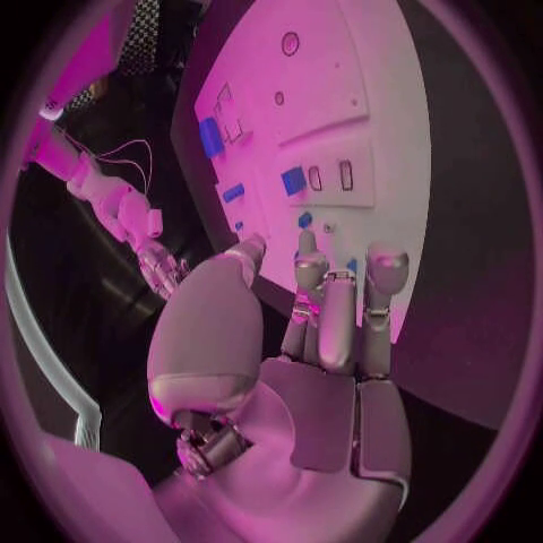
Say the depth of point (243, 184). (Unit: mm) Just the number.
257
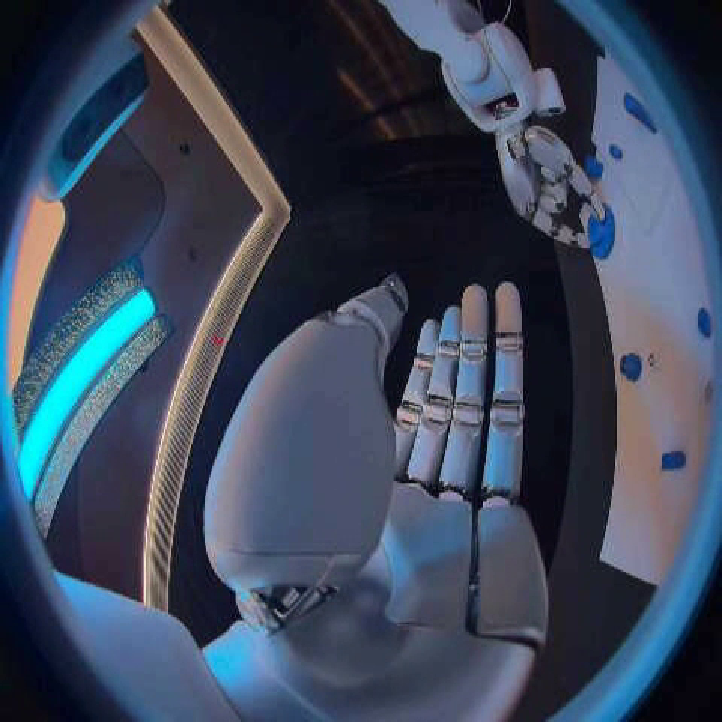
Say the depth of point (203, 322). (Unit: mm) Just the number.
1391
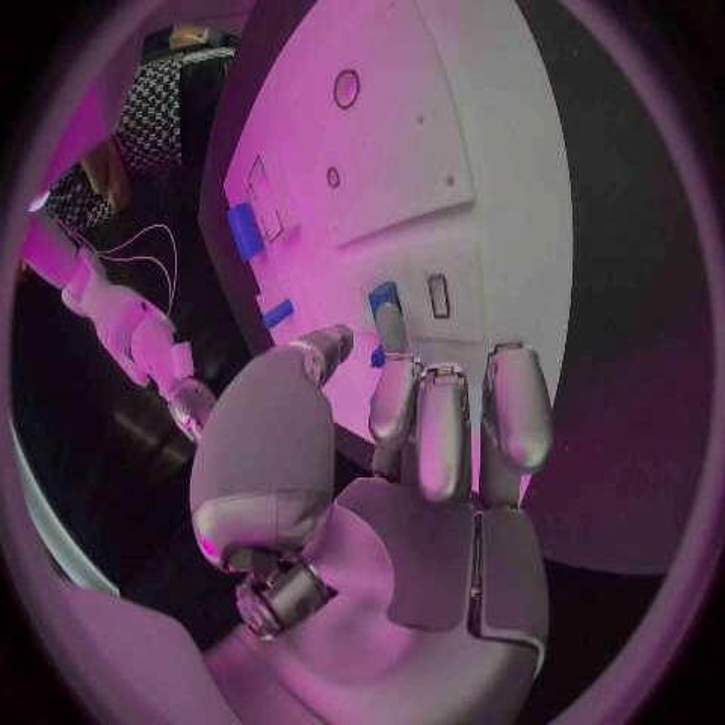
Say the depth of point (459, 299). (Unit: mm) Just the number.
112
